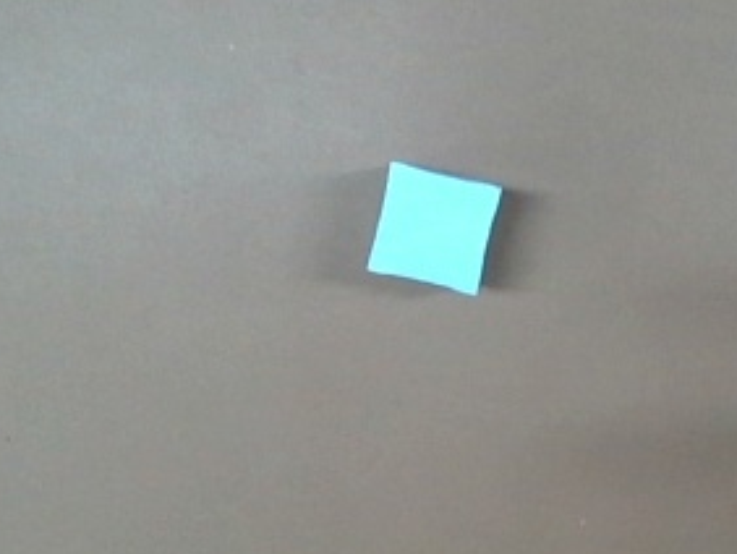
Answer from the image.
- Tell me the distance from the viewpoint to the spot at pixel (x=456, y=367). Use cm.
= 61.0
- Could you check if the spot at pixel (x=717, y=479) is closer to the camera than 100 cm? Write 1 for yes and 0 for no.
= 1
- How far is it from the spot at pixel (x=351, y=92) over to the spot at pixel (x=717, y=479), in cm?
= 32.0
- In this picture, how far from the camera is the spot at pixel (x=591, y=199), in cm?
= 59.3
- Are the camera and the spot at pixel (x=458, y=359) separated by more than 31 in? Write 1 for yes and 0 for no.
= 0
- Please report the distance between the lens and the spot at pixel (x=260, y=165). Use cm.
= 61.6
